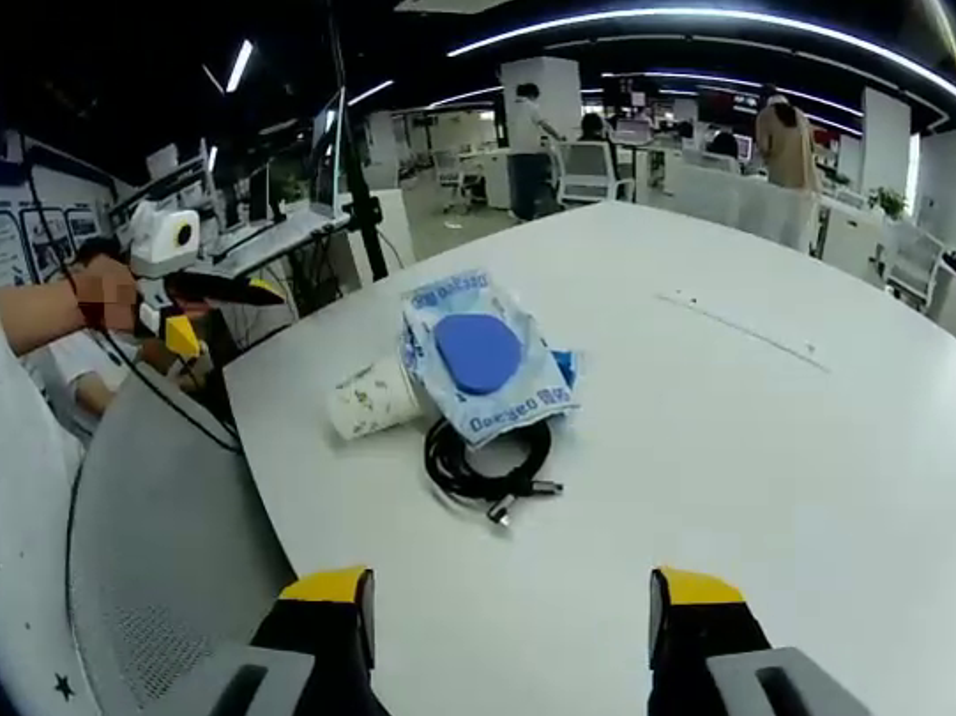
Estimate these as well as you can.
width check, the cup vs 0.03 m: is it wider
yes
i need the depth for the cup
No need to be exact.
Roughly 0.32 m from the viewpoint.
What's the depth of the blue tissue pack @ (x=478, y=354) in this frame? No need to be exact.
Around 0.35 m.
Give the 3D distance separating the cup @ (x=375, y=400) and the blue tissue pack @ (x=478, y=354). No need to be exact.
Roughly 0.10 m.
